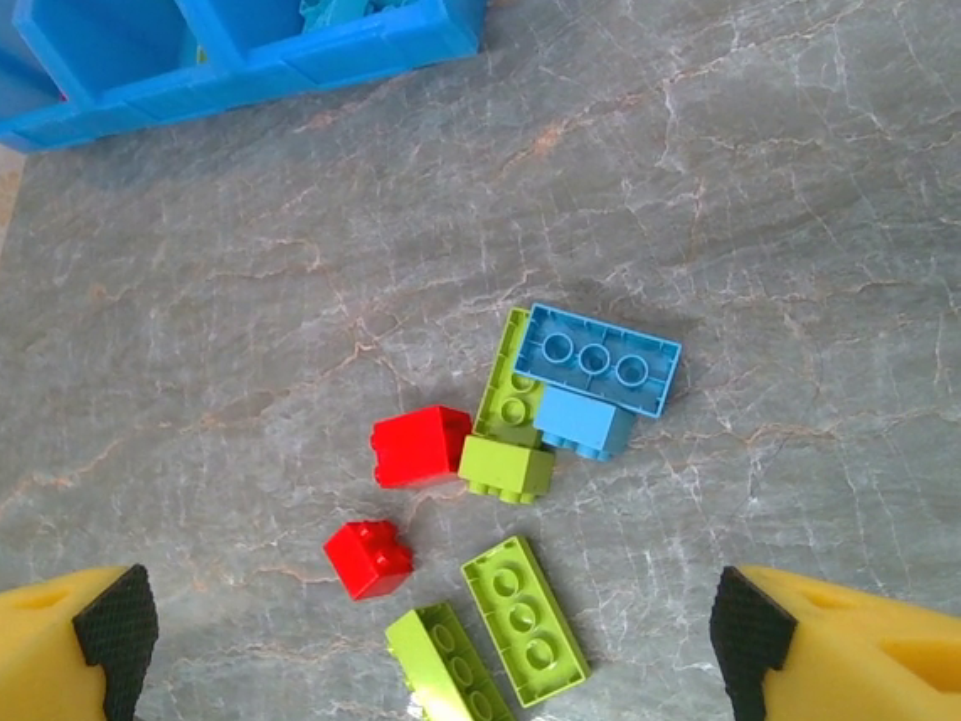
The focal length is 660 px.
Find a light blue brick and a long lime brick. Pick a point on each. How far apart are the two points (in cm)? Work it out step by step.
Light blue brick: pixel (593, 428), depth ≈ 26.7 cm
Long lime brick: pixel (541, 652), depth ≈ 28.1 cm
Gap in the image plane ≈ 10.0 cm
Depth gap = 28.1 − 26.7 = 1.4 cm
Straight-line distance = √(gap in the image plane² + depth gap²) = √(10.0² + 1.4²) = 10.1 cm
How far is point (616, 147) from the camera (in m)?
0.322
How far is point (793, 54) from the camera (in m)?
0.288
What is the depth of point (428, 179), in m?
0.376
